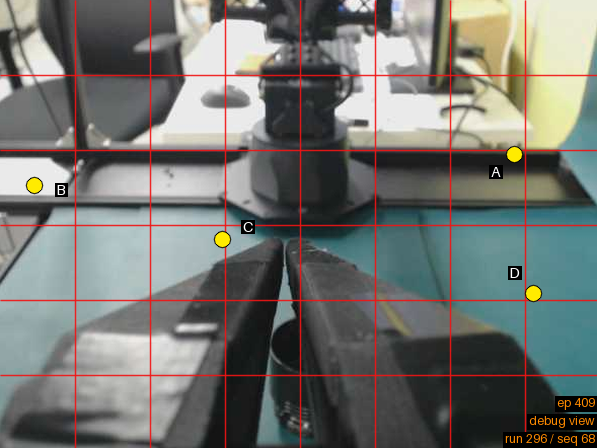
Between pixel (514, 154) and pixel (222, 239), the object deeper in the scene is pixel (514, 154).
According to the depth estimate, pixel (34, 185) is 1066 mm from the camera.
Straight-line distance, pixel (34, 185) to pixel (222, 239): 470 mm.
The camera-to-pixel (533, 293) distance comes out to 656 mm.
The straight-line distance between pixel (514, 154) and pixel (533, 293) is 374 mm.
